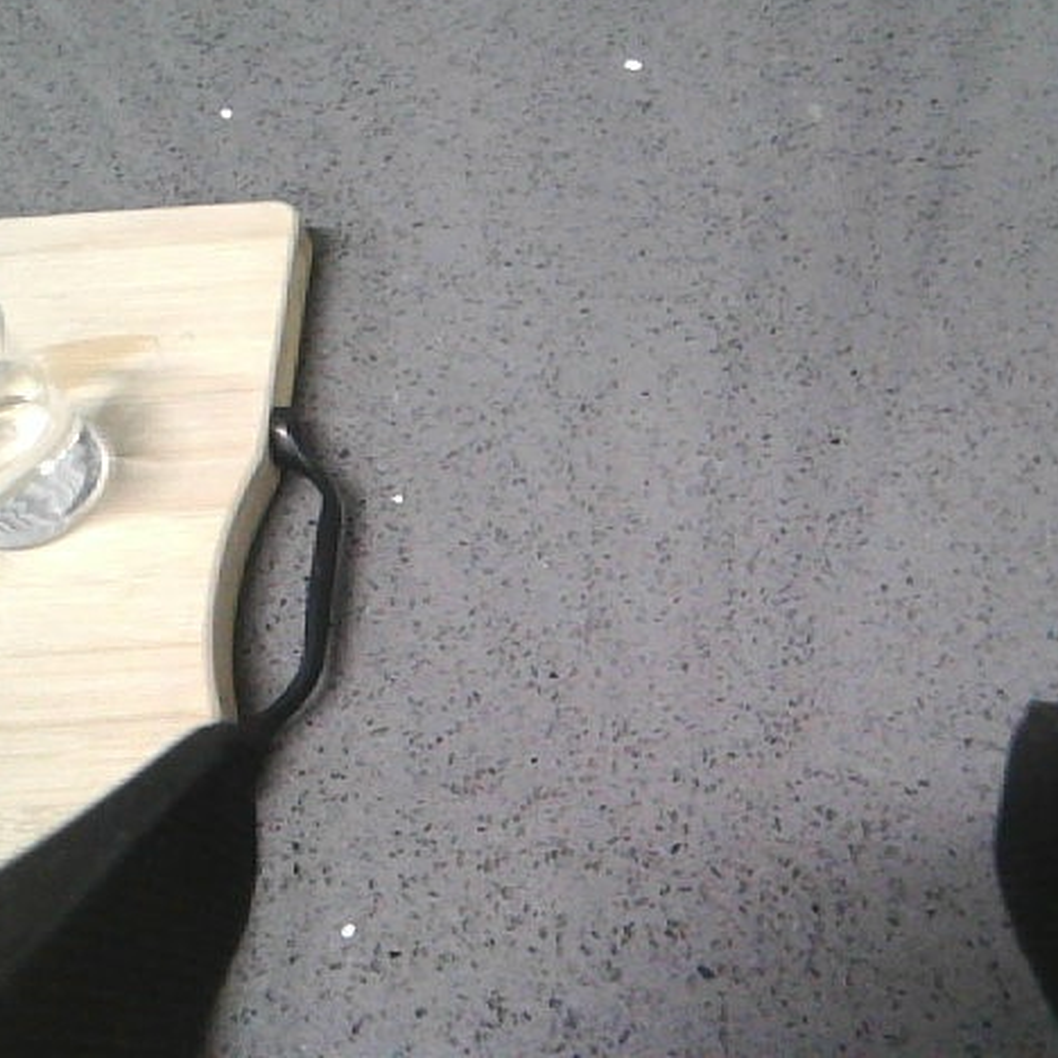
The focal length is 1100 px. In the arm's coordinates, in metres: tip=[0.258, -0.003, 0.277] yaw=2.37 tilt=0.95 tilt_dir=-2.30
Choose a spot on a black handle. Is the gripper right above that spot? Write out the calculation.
Black handle: at (285, 448)
Going straight down, the gripper lands at: (694, 1027)
Gap right in the picture ≈ -0.110 m
Gap up in the picture ≈ 0.153 m
Picture right, in the arm's axes = (cos(yaw), sin(yaw)) = (cos(2.37), sin(2.37)) = (-0.717, 0.697)
Picture up, in the arm's axes = (-sin(yaw), cos(yaw)) = (-0.697, -0.717)
Move = gap right × picture right + gap up × picture up = -0.110 × (-0.717, 0.697) + 0.153 × (-0.697, -0.717) = (-0.028, -0.186) m
Goal = tip + move = (0.258, -0.003) + (-0.028, -0.186) = (0.230, -0.189) m
Length of the move = √((-0.028)² + (-0.186)²) = 0.188 m
Lined up (within 0.02 m)? 0.188 ≥ 0.02, so no
